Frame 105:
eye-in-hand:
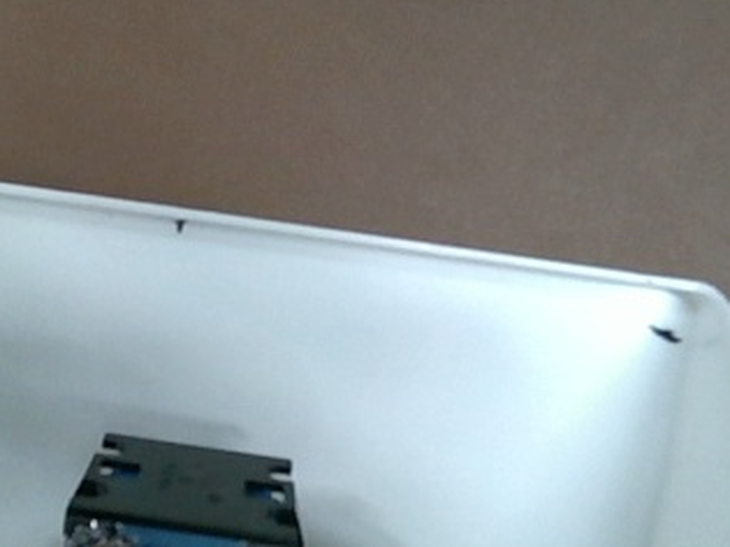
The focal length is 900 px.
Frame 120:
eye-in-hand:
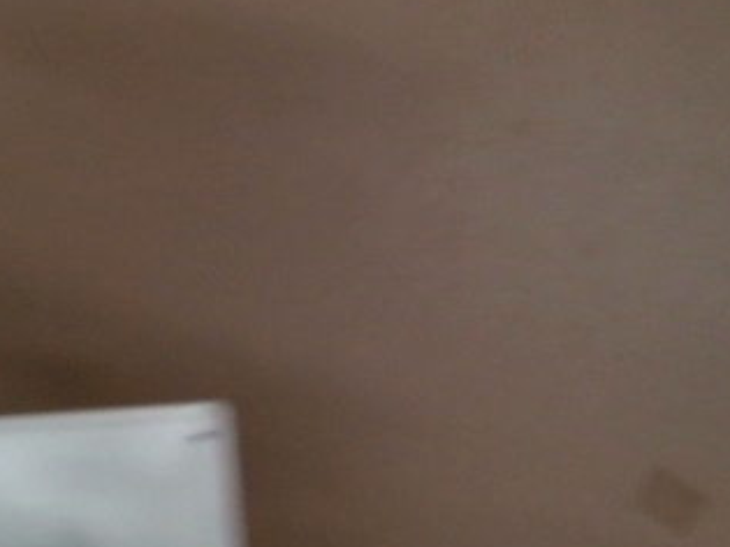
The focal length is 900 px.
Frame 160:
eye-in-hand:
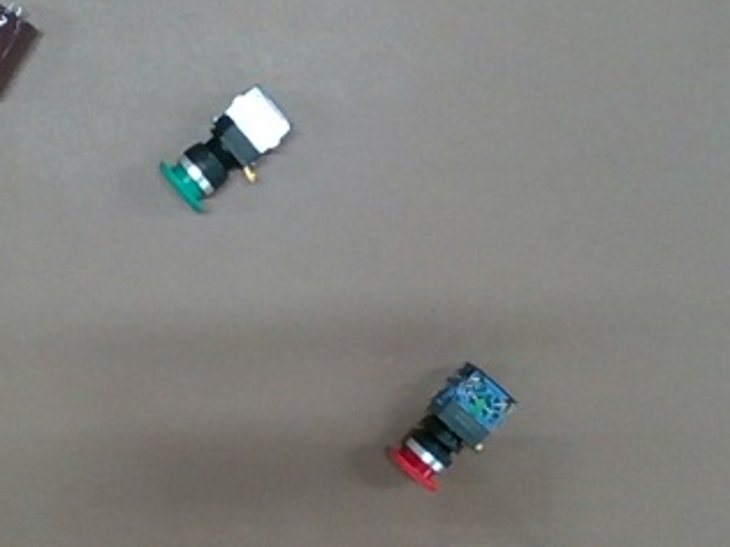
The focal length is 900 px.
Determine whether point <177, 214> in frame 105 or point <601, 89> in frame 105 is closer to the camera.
point <177, 214> in frame 105
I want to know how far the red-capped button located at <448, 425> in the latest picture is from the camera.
approx. 559 mm
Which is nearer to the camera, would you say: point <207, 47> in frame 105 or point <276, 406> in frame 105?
point <276, 406> in frame 105
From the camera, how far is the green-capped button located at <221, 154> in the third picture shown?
approx. 528 mm
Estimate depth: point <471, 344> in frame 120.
approx. 463 mm
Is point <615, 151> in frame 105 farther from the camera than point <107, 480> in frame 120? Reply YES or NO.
YES
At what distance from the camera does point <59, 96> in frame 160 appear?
approx. 532 mm
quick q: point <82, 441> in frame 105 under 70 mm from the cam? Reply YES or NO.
NO
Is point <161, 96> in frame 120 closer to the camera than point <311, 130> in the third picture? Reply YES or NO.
YES
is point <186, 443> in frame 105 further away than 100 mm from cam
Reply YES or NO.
YES
